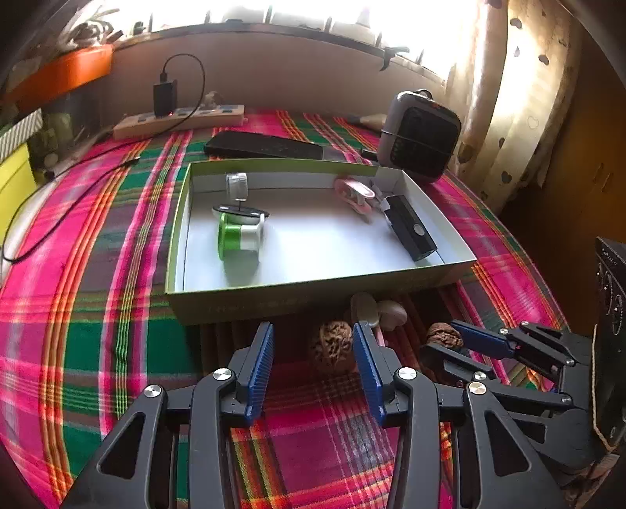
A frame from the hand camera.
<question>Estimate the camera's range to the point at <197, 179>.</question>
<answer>I'd estimate 0.206 meters.</answer>
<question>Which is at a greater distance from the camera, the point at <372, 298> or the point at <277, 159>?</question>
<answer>The point at <277, 159> is further.</answer>
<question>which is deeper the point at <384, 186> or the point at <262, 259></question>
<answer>Farther: the point at <384, 186></answer>
